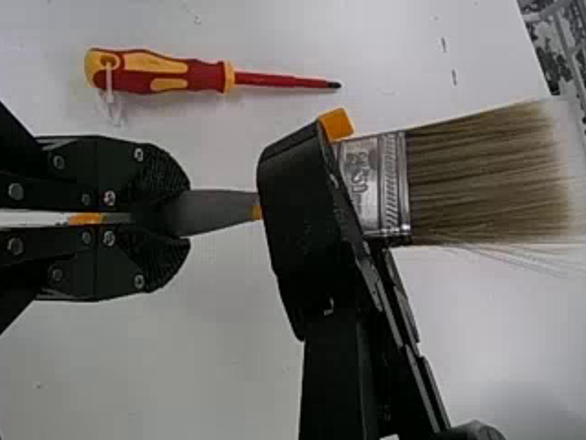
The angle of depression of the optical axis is 69 deg.
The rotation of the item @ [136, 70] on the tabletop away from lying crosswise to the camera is 9 deg.
